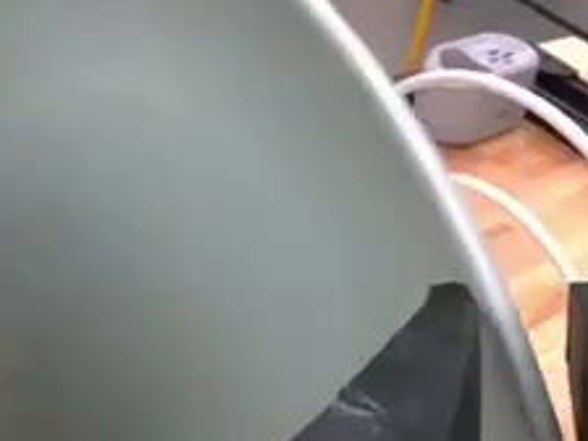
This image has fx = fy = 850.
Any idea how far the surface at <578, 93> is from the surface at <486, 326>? approximately 62.0 cm
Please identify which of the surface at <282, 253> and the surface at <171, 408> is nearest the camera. the surface at <282, 253>
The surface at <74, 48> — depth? approximately 17.4 cm
